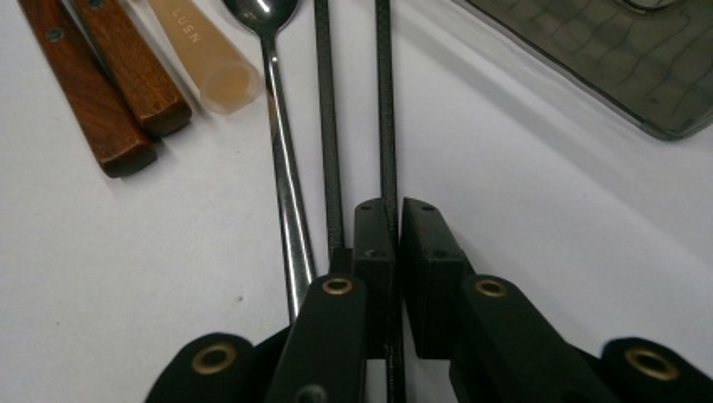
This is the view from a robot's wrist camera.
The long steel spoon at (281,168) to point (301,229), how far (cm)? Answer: 2.2 cm.
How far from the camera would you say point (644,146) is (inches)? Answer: 4.9 in.
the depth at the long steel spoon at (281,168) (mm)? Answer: 119 mm.
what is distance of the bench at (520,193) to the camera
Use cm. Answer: 11.7 cm.
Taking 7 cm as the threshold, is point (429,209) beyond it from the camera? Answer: Yes.
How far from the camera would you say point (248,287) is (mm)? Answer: 105 mm.
